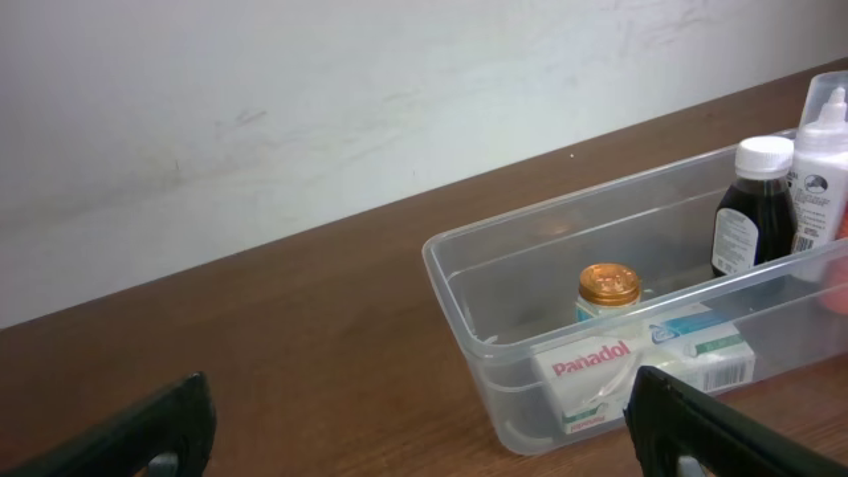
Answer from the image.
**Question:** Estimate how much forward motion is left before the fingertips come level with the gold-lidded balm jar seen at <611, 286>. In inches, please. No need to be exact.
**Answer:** 7 inches

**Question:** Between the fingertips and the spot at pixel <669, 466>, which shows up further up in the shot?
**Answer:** the fingertips

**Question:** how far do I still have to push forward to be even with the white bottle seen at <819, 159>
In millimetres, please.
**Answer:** 202 millimetres

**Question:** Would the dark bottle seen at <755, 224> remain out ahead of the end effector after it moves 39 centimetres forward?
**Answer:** no

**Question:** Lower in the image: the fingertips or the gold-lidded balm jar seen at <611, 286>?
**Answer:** the fingertips

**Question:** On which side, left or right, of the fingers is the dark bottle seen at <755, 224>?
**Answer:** right

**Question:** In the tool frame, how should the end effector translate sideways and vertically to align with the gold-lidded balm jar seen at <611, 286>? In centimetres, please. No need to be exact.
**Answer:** right by 13 centimetres; down by 8 centimetres

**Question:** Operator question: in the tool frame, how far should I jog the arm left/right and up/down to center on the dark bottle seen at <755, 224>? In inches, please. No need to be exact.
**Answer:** right by 9 inches; down by 2 inches

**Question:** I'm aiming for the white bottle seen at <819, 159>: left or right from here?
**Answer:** right

